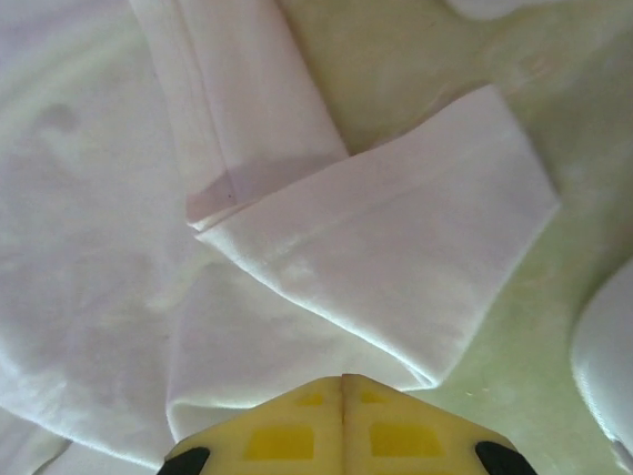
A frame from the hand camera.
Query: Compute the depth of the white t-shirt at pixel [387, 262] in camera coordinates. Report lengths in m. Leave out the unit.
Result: 0.170
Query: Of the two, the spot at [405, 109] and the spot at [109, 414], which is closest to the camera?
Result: spot at [405, 109]
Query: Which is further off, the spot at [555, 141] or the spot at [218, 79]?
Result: spot at [218, 79]
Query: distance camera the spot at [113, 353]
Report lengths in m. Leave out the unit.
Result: 0.208
